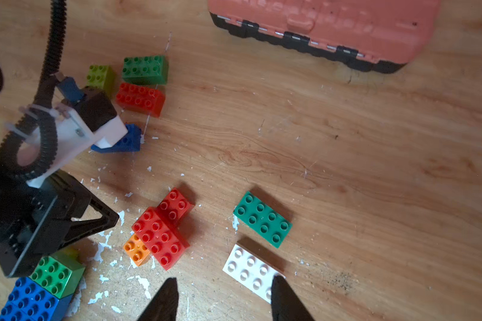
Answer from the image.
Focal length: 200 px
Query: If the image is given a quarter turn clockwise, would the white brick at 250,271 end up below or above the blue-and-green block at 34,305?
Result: Below
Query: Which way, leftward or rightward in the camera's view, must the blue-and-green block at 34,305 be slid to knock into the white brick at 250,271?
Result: Rightward
